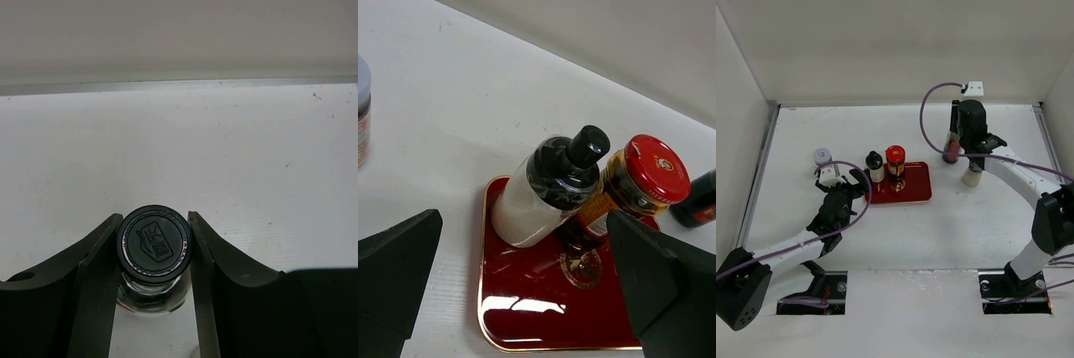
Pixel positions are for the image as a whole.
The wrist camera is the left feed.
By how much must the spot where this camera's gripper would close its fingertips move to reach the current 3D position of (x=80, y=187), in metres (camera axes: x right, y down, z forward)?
(-0.118, -0.009, 0.233)

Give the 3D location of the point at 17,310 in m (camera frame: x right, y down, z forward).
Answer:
(-0.027, 0.022, 0.047)

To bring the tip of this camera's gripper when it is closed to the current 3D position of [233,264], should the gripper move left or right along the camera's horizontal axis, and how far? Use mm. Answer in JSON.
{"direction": "right", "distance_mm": 27}

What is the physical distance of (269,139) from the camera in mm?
438

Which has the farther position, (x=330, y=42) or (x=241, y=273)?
(x=330, y=42)

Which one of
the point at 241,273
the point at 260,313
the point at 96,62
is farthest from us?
the point at 96,62

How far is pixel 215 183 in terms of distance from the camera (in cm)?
40.2

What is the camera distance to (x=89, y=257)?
0.09m

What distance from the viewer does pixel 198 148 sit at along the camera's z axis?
16.56 inches

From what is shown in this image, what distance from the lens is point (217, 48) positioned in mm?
422

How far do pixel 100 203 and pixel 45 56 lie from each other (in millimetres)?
224

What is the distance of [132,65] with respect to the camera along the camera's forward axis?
0.44 meters

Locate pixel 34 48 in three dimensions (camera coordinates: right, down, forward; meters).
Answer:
(-0.197, -0.179, 0.389)

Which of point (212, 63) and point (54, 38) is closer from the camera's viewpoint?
point (54, 38)

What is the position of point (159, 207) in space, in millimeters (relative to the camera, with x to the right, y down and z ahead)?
(-8, 12, 120)

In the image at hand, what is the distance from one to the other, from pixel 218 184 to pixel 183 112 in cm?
12.4

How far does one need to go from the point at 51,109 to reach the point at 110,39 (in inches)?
5.20

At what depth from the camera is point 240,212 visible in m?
0.39

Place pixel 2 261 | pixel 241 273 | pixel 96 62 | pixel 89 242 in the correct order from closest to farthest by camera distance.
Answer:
pixel 241 273
pixel 89 242
pixel 2 261
pixel 96 62

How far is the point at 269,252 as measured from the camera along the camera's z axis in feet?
1.22

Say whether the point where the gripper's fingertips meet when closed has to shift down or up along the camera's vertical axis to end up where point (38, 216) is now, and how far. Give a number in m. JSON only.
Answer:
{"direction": "down", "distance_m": 0.027}

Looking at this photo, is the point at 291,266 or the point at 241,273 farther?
the point at 291,266

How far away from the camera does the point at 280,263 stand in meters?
0.37

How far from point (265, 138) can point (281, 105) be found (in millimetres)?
70

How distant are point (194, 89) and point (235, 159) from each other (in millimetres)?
134

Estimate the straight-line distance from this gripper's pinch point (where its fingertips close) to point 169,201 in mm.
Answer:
237

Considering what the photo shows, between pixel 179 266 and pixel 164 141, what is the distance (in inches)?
12.73
